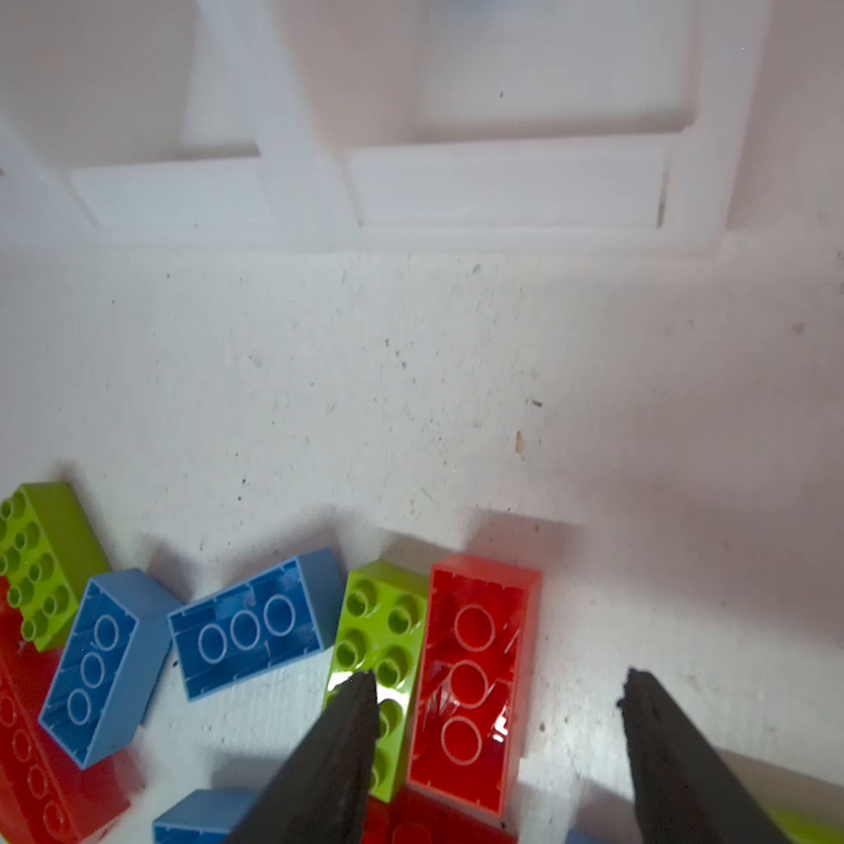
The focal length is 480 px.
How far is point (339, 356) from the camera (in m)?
0.192
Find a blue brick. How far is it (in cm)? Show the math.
Pixel: (104, 682)
Edges: (64, 652), (155, 685)
Span in the image = √((155 − 64)² + (685 − 652)²) = 97 px
True span ≈ 3.9 cm
Distance = focal length × true span ÷ span in the image = 480 × 3.9 ÷ 97 = 19.3 cm
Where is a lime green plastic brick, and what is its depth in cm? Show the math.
Pixel: (43, 539)
Edges: (18, 488), (73, 619)
Span in the image = √((73 − 18)² + (619 − 488)²) = 142 px
True span ≈ 6.4 cm
Distance = focal length × true span ÷ span in the image = 480 × 6.4 ÷ 142 = 21.6 cm
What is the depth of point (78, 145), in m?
0.180
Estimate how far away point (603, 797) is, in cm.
15.5
